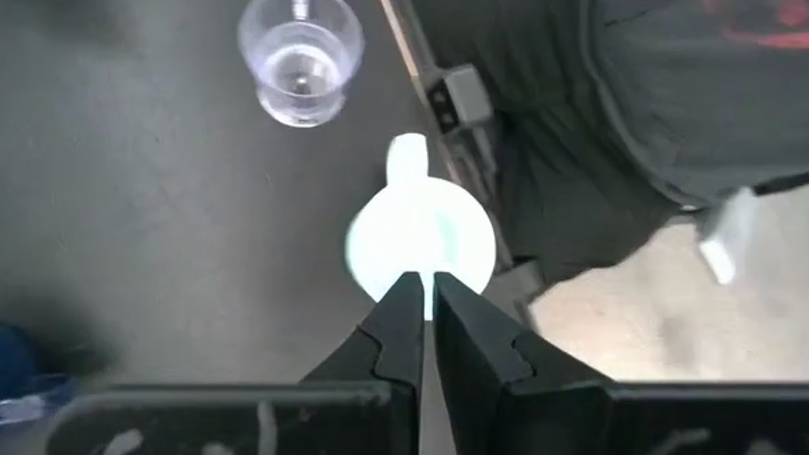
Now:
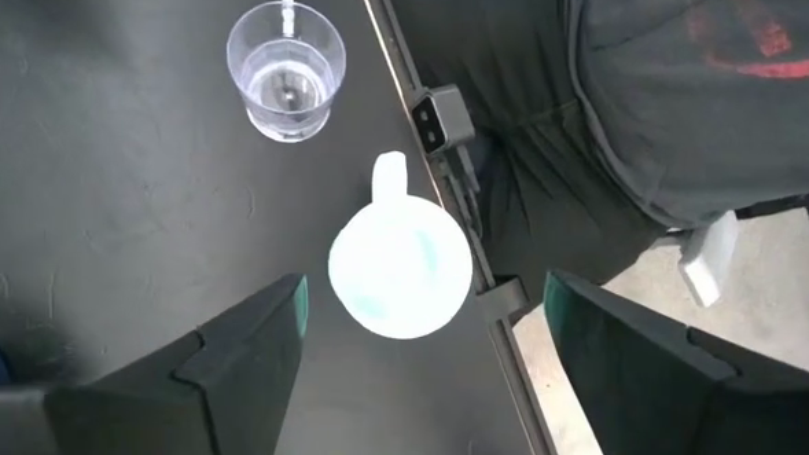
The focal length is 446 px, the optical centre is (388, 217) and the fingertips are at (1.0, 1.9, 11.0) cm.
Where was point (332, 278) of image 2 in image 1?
[350, 262]
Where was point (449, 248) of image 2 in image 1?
[471, 227]
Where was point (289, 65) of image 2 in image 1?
[301, 48]
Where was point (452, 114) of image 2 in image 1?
[468, 95]
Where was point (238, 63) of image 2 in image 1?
[252, 45]
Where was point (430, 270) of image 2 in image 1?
[451, 249]
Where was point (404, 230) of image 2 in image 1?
[425, 210]
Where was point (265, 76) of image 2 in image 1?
[279, 59]
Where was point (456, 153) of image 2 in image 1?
[472, 134]
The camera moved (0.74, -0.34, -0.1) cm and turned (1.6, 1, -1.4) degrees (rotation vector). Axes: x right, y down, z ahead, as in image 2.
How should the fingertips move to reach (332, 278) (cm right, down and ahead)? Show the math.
Same point in image 1: (350, 262)
Lens distortion: small
Corrected for the turn = (350, 262) rotated by (-1.6, -1, 1.4) degrees = (341, 274)
Parallax in x = 341 - 332 = 9 px, too small to triangulate
Depth ≈ 30.8 cm
Right of the camera = (x - centre x) * depth / focal length = (332 - 388) * 30.8 / 446 = -3.9 cm
Down from the camera = (y - centre y) * depth / focal length = (278 - 217) * 30.8 / 446 = 4.2 cm
From the fingertips = (right, down, depth) - fingertips = (-3.9, 4.2, 30.8) - (1.0, 1.9, 11.0) = (-4.9, 2.3, 19.8) cm
Between the fingers? no
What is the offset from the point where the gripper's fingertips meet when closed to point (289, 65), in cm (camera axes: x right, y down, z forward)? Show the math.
Same point in image 1: (301, 48)
Lens distortion: small
Corrected for the turn = (301, 48) rotated by (-1.6, -1, 1.4) degrees = (298, 59)
Parallax in x = 298 - 289 = 9 px, too small to triangulate
Depth ≈ 31.9 cm
Right of the camera = (x - centre x) * depth / focal length = (289 - 388) * 31.9 / 446 = -7.1 cm
Down from the camera = (y - centre y) * depth / focal length = (65 - 217) * 31.9 / 446 = -10.9 cm
From the fingertips = (right, down, depth) - fingertips = (-7.1, -10.9, 31.9) - (1.0, 1.9, 11.0) = (-8.1, -12.8, 20.9) cm
Between the fingers? no
